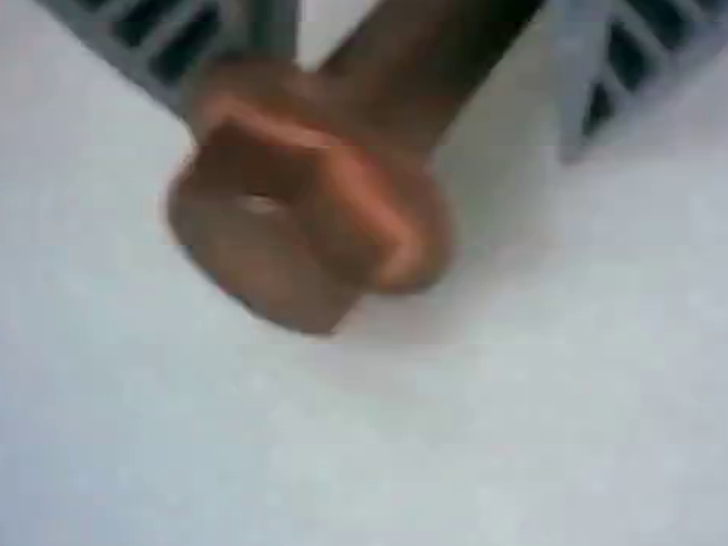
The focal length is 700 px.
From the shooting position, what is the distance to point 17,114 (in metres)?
0.107

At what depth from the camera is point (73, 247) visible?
119mm

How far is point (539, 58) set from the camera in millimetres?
128

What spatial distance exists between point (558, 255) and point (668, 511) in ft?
0.279

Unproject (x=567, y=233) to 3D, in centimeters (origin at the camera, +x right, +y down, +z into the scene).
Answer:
(4.1, -0.8, 14.7)

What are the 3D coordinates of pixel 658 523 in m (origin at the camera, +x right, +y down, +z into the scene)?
(0.075, 0.065, 0.189)

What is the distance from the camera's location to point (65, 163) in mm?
112

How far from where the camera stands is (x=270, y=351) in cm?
14.0

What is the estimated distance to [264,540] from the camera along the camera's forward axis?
163 millimetres

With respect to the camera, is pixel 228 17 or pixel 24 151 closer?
pixel 228 17

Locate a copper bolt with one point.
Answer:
(305, 221)

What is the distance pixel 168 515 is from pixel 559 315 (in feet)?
0.314

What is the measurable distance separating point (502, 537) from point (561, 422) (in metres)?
0.036

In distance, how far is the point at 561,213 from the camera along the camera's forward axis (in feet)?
0.473

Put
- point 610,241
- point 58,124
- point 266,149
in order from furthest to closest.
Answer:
point 610,241 → point 58,124 → point 266,149

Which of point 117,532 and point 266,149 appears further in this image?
point 117,532

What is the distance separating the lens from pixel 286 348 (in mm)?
141

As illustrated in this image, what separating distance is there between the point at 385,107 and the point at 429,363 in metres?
0.088
